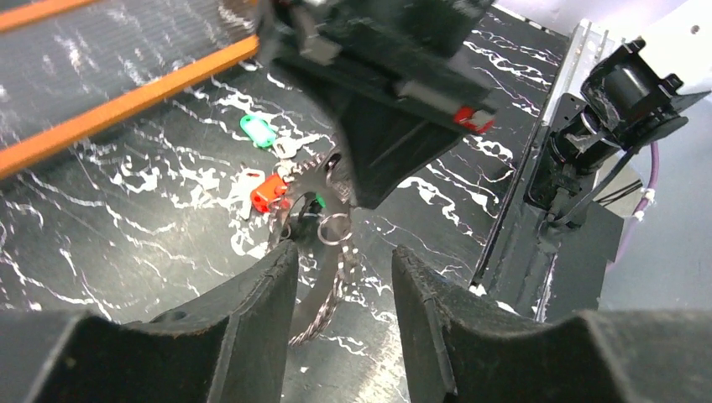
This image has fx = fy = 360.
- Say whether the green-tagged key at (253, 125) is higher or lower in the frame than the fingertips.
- The green-tagged key at (253, 125) is higher in the frame.
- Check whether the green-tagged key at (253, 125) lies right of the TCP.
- No.
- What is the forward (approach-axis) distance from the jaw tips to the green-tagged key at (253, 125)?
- The green-tagged key at (253, 125): 23.3cm.
